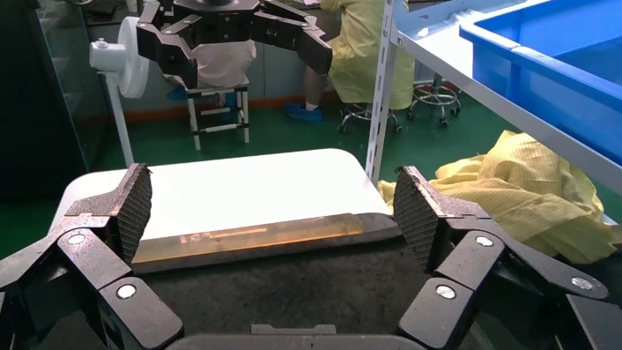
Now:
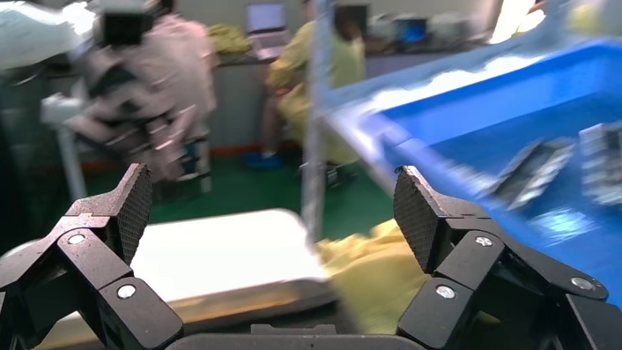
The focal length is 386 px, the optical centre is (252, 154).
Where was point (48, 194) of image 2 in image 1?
[93, 141]
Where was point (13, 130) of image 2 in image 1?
[59, 78]
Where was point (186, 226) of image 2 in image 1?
[243, 161]
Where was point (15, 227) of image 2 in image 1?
[66, 172]
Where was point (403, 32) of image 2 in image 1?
out of view
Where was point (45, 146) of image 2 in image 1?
[90, 95]
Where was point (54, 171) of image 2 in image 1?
[99, 120]
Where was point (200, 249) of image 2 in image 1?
[259, 183]
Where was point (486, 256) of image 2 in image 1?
on the gripper
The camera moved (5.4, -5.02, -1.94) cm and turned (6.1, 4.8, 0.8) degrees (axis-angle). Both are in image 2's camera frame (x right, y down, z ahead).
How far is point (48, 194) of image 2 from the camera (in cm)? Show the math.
Match in image 1: (93, 141)
Lens distortion: small
With the camera's turn undone = (93, 141) rotated by (-6.1, -4.8, -0.8) degrees = (53, 185)
Parallax in y = 185 - 194 = -9 px, too small to triangulate
Estimated depth ≈ 215.3 cm
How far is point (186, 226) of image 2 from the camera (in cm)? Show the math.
Match in image 1: (243, 161)
Lens distortion: small
With the camera's turn undone = (243, 161) rotated by (-6.1, -4.8, -0.8) degrees = (211, 203)
Parallax in x = 211 - 186 = 25 px
Pixels from centre = 211 - 252 = -41 px
Depth = (focal length · move right - pixels from centre · move ahead) / parallax = (386 · 5.4 - (-41) · (-1.94)) / 25 = (2084.4 - 79.54) / 25 = 2004.86 / 25 = 80.2 cm
